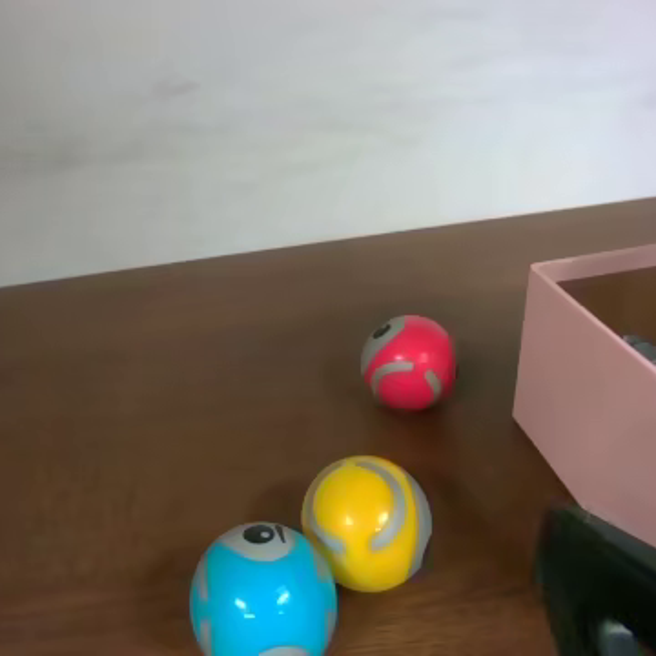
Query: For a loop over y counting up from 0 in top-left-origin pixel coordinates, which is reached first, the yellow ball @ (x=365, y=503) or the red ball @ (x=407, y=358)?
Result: the red ball
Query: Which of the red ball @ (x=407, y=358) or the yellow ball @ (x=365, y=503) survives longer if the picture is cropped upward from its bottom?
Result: the red ball
